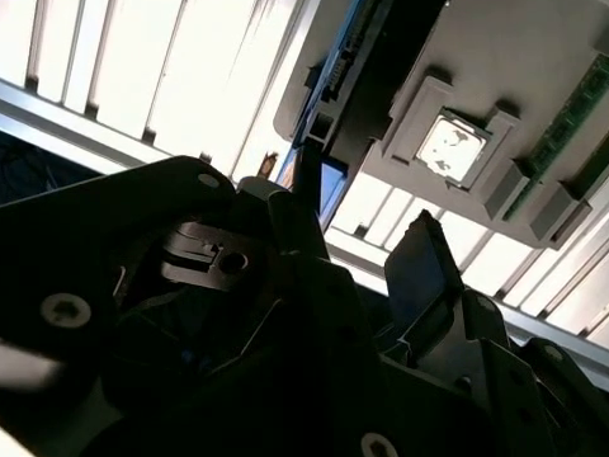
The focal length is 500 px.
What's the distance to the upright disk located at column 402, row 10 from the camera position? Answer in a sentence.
Its depth is about 14.4cm.

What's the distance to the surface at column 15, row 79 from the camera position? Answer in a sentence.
Its depth is about 33.0cm.

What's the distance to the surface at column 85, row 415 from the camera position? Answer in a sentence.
Its depth is about 6.7cm.

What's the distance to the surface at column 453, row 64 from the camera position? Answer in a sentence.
Its depth is about 28.9cm.

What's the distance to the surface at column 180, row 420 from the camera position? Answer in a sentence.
Its depth is about 6.5cm.

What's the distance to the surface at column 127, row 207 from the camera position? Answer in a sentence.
Its depth is about 9.2cm.

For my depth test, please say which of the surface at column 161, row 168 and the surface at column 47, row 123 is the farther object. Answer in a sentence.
The surface at column 47, row 123 is deeper.

